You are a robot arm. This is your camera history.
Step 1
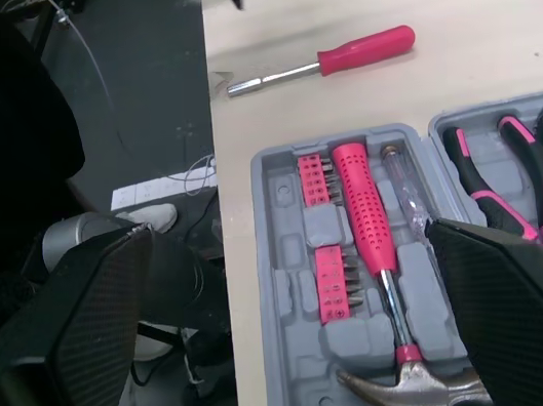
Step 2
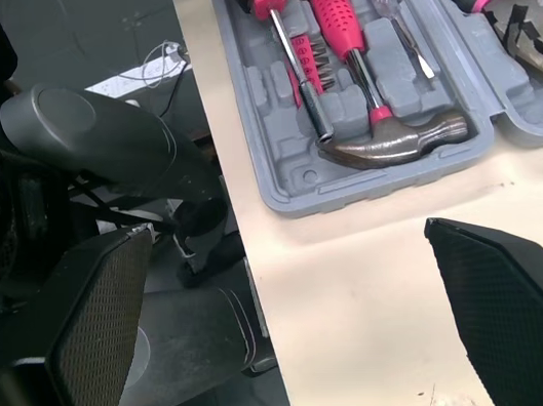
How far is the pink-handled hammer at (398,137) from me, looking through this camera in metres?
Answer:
Roughly 0.219 m
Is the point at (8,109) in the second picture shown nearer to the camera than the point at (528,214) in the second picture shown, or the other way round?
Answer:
The point at (528,214) in the second picture shown
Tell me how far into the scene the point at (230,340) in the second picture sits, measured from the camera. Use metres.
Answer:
Roughly 0.357 m
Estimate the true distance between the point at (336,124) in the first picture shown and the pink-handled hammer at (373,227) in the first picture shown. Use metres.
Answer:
Roughly 0.118 m
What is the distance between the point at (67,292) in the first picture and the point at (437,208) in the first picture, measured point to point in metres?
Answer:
Roughly 0.239 m
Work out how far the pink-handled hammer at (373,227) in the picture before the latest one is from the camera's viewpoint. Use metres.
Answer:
Roughly 0.254 m
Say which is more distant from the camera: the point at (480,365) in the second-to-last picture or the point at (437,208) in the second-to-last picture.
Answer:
The point at (437,208) in the second-to-last picture
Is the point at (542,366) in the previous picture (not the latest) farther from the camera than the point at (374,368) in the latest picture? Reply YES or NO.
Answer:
NO
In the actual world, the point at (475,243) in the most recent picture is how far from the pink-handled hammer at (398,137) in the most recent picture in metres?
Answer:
Roughly 0.144 m
